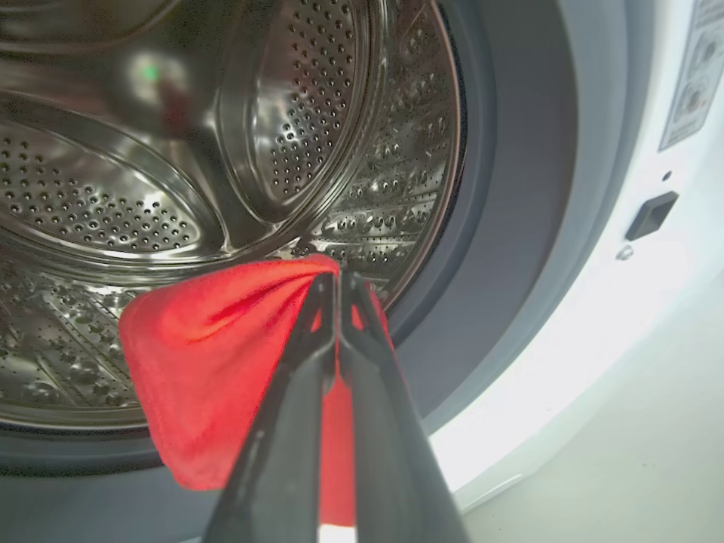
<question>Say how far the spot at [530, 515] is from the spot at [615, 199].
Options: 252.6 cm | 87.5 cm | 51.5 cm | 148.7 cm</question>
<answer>51.5 cm</answer>
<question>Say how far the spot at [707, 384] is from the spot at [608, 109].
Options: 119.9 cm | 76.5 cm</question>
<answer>76.5 cm</answer>
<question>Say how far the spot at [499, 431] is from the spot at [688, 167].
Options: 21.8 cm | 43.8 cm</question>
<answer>21.8 cm</answer>
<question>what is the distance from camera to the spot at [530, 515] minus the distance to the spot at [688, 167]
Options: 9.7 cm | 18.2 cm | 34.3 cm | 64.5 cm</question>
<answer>34.3 cm</answer>
